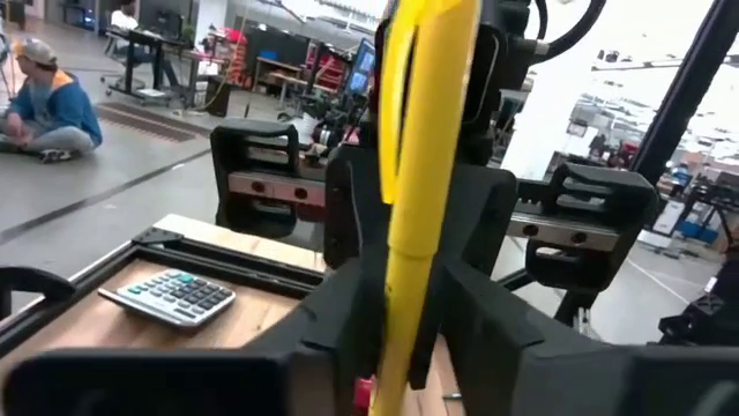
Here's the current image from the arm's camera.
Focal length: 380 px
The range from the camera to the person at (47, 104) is 113.6 in.
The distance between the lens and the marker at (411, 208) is 3.2 in.
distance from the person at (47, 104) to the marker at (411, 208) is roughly 152.4 in
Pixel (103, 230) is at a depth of 89.7 in.
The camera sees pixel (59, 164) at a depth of 116.2 in.
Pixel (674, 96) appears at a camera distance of 20.3 in.
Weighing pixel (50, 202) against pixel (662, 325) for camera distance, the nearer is pixel (662, 325).
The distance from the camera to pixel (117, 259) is 21.8 in.
